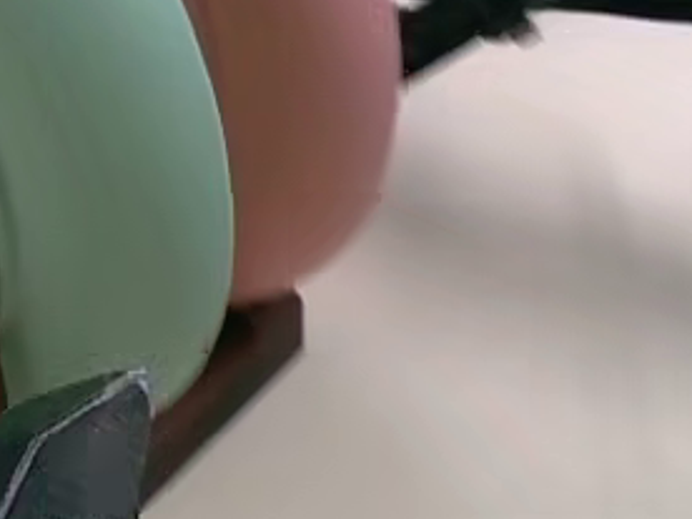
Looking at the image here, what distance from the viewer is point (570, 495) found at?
289 mm

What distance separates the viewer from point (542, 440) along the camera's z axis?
309mm

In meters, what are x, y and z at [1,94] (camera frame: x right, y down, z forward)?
(-0.064, -0.031, 0.189)

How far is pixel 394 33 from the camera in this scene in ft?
0.885

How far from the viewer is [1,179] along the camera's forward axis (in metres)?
0.200

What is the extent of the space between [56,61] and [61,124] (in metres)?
0.012

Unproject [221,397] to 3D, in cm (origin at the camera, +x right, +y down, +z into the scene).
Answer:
(-3.9, 4.3, 31.0)

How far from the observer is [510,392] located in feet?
1.078

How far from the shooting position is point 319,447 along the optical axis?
30.4cm

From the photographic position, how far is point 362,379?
0.332m

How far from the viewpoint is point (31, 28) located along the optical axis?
18.3cm

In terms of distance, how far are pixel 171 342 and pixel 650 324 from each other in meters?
0.208

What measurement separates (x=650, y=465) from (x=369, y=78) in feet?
0.478

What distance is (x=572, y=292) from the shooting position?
378mm

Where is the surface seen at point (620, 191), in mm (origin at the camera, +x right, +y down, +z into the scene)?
(124, -30, 447)
